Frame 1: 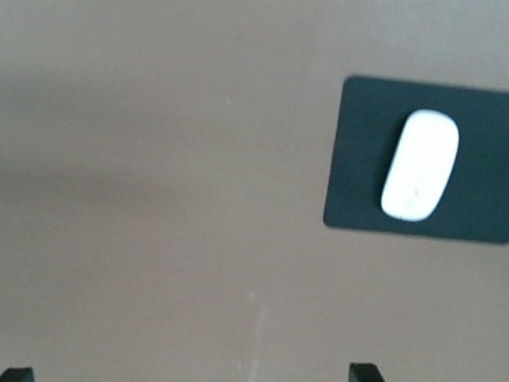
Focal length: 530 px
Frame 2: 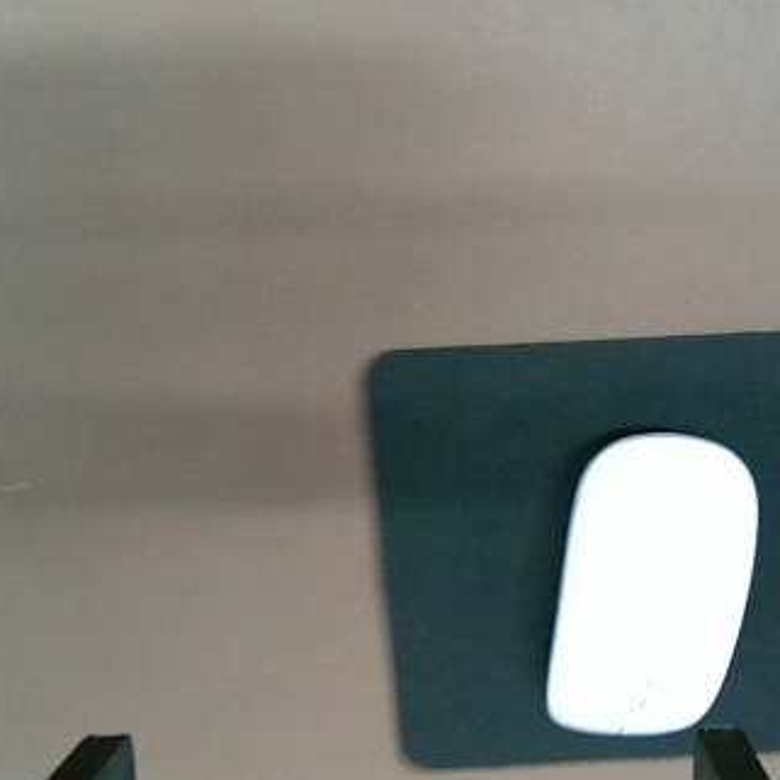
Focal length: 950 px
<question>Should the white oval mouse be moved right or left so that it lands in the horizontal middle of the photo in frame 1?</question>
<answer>left</answer>
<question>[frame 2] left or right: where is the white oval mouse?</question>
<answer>right</answer>
